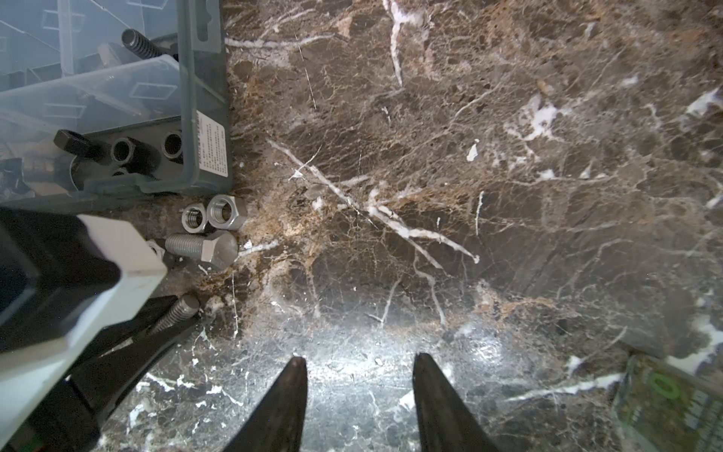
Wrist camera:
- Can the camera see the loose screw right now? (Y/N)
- Y
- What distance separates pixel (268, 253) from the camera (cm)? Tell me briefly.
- About 19 cm.
